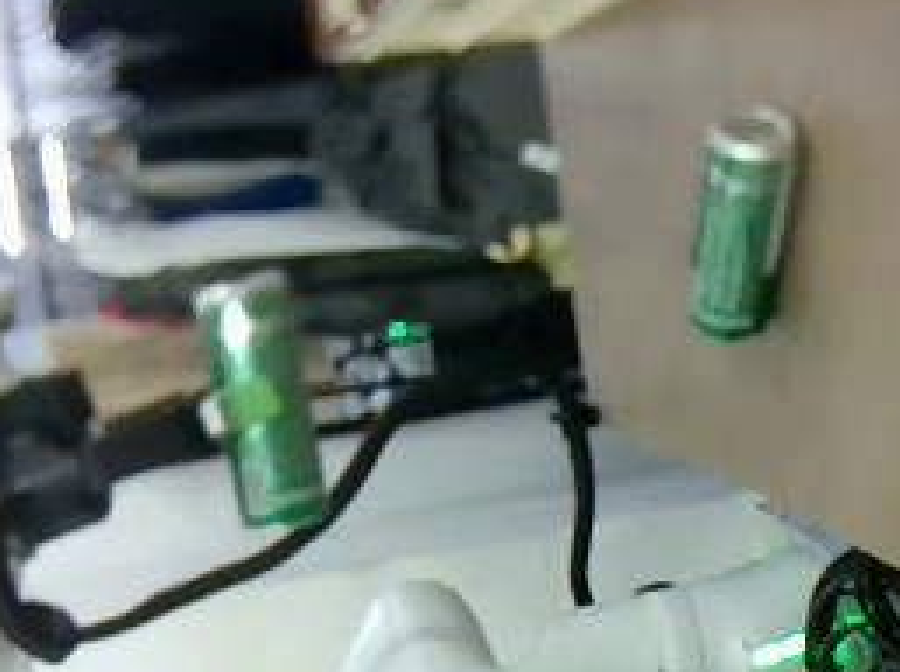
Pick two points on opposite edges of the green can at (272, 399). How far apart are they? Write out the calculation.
Actual size ≈ 5.0 cm
Edges: (221, 411), (307, 392)
Size in the image = √((307 − 221)² + (411 − 392)²) = 88 px
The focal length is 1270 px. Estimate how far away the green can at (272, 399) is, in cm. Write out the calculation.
Distance from the camera = focal length × actual size / size in the image = 1270 × 5.0 / 88 = 72.2 cm
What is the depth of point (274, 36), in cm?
160.0
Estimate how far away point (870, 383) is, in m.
0.652
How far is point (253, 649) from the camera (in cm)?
177.3
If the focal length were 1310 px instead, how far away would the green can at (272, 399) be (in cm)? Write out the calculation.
Distance from the camera = focal length × actual size / size in the image = 1310 × 5.0 / 88 = 74.4 cm
